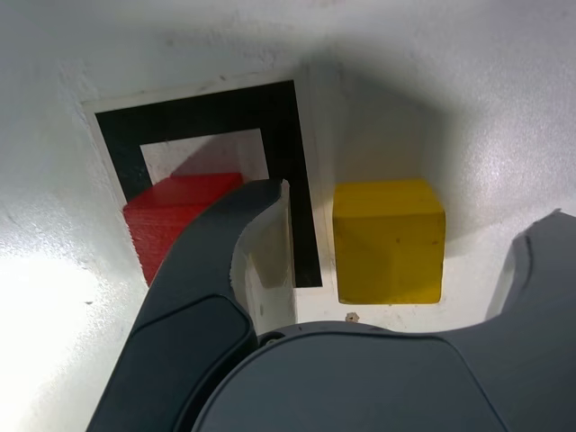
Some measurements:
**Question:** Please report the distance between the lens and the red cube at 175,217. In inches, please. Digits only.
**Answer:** 5.5

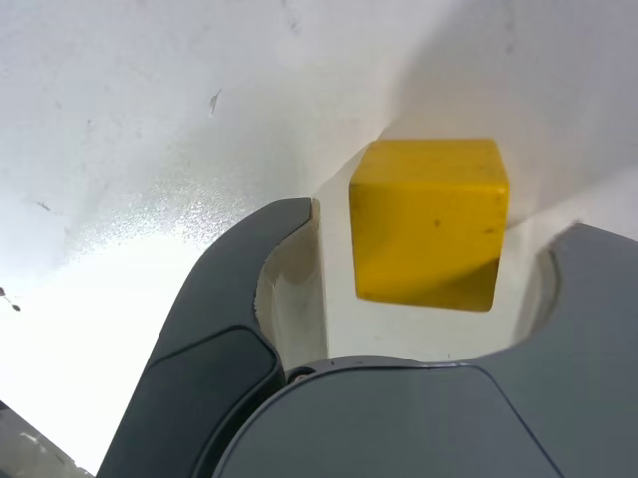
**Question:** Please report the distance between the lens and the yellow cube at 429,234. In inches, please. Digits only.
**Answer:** 3.9

